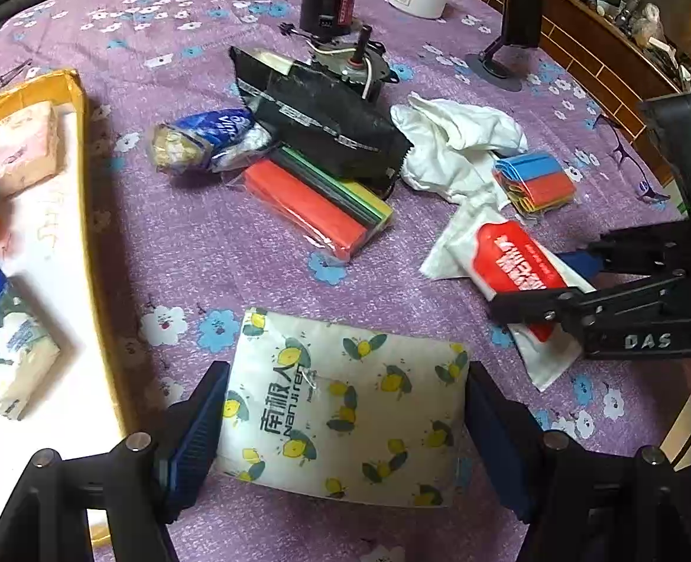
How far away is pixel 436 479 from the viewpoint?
95mm

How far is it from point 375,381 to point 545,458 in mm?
53

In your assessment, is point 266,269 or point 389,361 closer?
point 389,361

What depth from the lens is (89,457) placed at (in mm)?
64

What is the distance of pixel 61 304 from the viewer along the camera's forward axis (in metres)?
0.158

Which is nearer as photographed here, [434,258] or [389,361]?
[389,361]

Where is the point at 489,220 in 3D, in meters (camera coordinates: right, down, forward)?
(0.083, -0.034, 0.194)

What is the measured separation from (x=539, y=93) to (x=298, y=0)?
1.138ft

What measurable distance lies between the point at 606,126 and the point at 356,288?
0.465 m

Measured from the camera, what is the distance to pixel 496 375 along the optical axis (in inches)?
7.72

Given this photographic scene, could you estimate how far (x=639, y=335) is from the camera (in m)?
0.111

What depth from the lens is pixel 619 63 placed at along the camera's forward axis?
662 millimetres

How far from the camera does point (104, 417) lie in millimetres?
139

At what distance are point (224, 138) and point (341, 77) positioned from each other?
0.089 m

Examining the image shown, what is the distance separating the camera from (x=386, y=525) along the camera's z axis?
0.480 ft

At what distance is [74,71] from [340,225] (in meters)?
0.251

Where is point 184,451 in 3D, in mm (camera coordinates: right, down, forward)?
(-38, 41, 73)

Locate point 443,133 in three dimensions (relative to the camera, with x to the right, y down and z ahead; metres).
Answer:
(0.076, -0.113, 0.257)

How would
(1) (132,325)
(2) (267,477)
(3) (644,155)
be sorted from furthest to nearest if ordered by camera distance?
(3) (644,155), (1) (132,325), (2) (267,477)

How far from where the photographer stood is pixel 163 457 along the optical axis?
69mm

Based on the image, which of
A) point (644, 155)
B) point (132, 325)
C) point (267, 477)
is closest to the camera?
point (267, 477)

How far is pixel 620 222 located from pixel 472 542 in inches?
13.16

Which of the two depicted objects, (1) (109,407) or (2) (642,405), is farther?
(2) (642,405)
